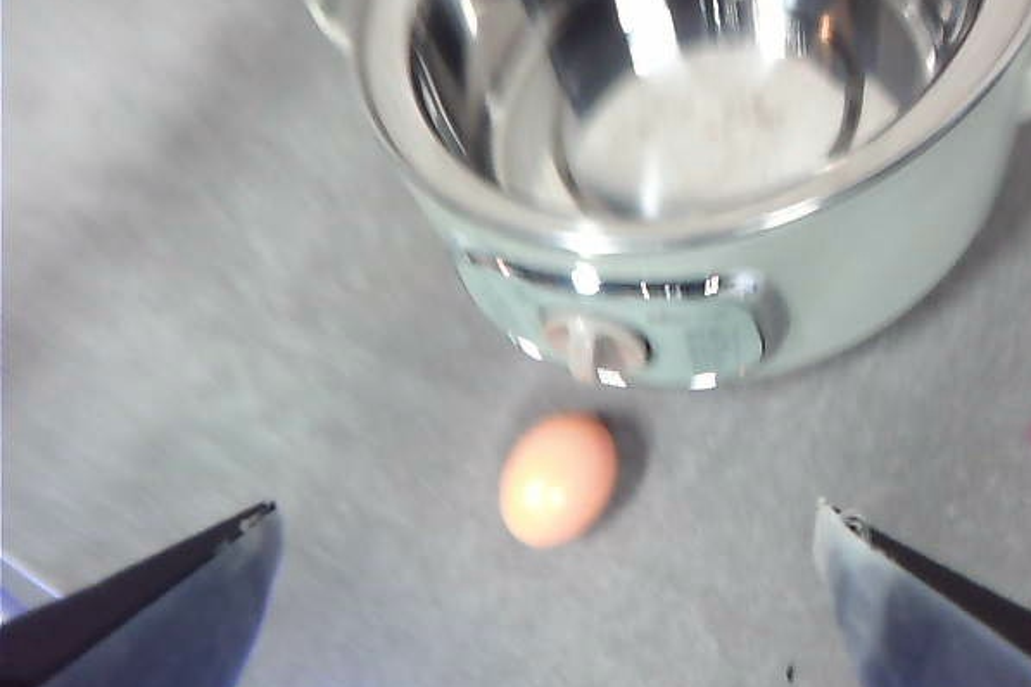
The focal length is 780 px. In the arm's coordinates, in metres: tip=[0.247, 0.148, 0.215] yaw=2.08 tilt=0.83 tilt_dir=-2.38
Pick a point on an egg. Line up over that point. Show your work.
Egg: pixel (558, 480)
Spot straight below the gripper: (692, 643)
Offset right in the picture ≈ -0.045 m
Offset up in the picture ≈ 0.058 m
Picture right, in the arm's axes = (cos(yaw), sin(yaw)) = (cos(2.08), sin(2.08)) = (-0.487, 0.873)
Picture up, in the arm's axes = (-sin(yaw), cos(yaw)) = (-0.873, -0.487)
Move = offset right × picture right + offset up × picture up = -0.045 × (-0.487, 0.873) + 0.058 × (-0.873, -0.487) = (-0.029, -0.068) m
Target = tip + move = (0.247, 0.148) + (-0.029, -0.068) = (0.218, 0.080) m
Distance to move = √((-0.029)² + (-0.068)²) = 0.074 m
Lined up before moving (within 0.02 m)? 0.074 ≥ 0.02, so no
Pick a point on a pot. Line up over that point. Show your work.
Pot: pixel (693, 173)
Spot straight below the gripper: (692, 643)
Offset right in the picture ≈ 0.015 m
Offset up in the picture ≈ 0.201 m
Picture right, in the arm's axes = (cos(yaw), sin(yaw)) = (cos(2.08), sin(2.08)) = (-0.487, 0.873)
Picture up, in the arm's axes = (-sin(yaw), cos(yaw)) = (-0.873, -0.487)
Move = offset right × picture right + offset up × picture up = 0.015 × (-0.487, 0.873) + 0.201 × (-0.873, -0.487) = (-0.183, -0.085) m
Target = tip + move = (0.247, 0.148) + (-0.183, -0.085) = (0.064, 0.063) m
Distance to move = √((-0.183)² + (-0.085)²) = 0.202 m
Lined up before moving (within 0.02 m)? 0.202 ≥ 0.02, so no
